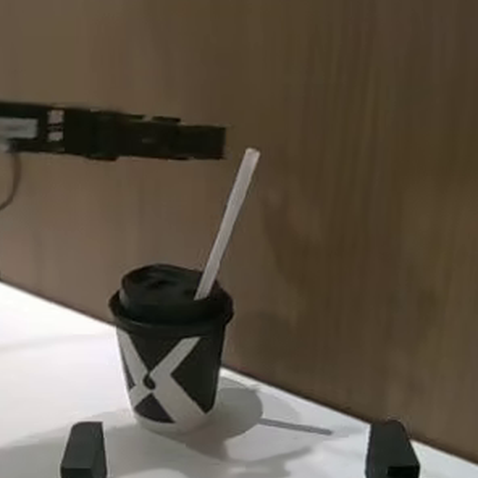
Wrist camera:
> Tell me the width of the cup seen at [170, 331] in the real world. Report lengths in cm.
7.2cm
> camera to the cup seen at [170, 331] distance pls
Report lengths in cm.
42.6cm
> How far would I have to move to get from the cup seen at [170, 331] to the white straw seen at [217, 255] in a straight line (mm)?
59mm
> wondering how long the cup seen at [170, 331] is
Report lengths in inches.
4.9in
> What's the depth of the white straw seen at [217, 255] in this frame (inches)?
16.8in
